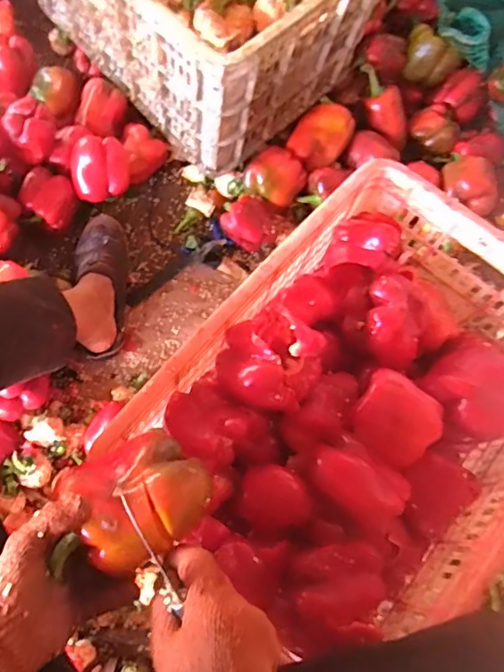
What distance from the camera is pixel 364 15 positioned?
31.58 inches

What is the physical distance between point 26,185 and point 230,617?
2.330 feet

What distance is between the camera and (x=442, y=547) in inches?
23.84

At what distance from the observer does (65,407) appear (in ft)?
2.435

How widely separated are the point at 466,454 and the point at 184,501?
18.24 inches

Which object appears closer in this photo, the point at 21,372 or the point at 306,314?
the point at 21,372

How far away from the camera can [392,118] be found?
0.941m

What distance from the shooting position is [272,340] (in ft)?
1.963

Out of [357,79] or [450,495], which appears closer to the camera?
[450,495]

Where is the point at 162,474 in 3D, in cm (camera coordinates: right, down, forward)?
(-7.8, 11.4, 41.8)

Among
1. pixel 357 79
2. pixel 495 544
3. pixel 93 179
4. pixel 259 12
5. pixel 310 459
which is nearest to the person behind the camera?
pixel 495 544

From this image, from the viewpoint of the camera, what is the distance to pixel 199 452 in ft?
1.759

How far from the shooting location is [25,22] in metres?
1.052

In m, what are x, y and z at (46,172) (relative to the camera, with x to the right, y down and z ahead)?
(-0.344, -0.264, 0.811)

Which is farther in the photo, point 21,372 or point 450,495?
point 450,495

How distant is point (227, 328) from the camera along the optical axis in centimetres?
56.7

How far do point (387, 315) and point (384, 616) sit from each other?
326 mm

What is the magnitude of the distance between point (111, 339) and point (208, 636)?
504 mm

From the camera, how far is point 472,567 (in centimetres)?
52.0

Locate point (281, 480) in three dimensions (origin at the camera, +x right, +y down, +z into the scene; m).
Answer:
(0.024, 0.158, 0.578)

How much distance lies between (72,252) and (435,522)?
0.650 m

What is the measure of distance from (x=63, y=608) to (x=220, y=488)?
21.1 cm

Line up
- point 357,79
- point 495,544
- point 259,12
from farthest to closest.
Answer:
point 357,79, point 259,12, point 495,544
